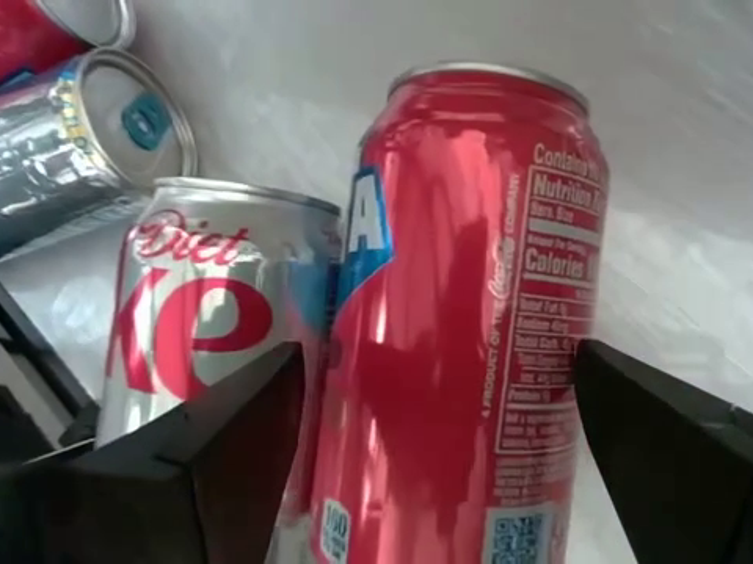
(1) Need the vertical delta between the gripper's pointing axis and the red can seen at column 469, row 314 in gripper coordinates. Use millimeters.
Solution: 17 millimetres up
(2) Determine the lateral and vertical displacement of the end effector required to align it with the silver can seen at column 217, row 314 in the end effector's frame. Use millimeters.
Solution: 53 millimetres left; 6 millimetres up
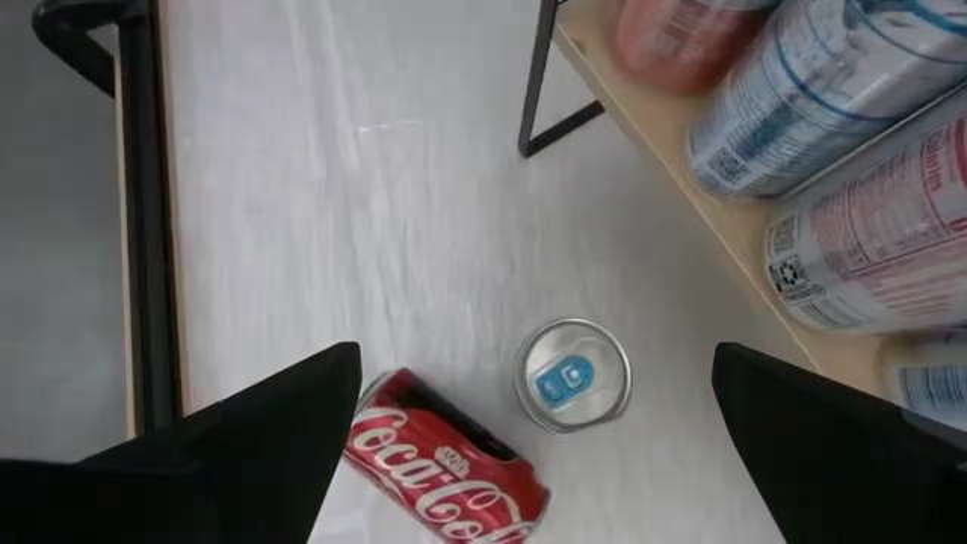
(3) Need the vertical delta between the gripper's pointing axis and the red cola can seen at column 443, row 472 in gripper coordinates. Use millimeters.
Solution: 134 millimetres down
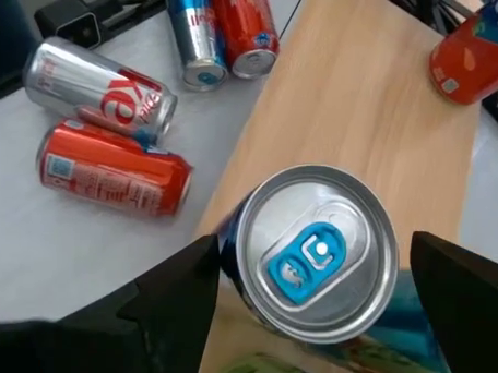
(4) Need the vertical delta between the gripper's pointing axis and the silver can seen at column 307, row 253 in gripper coordinates. Use millimeters.
Solution: 8 millimetres up
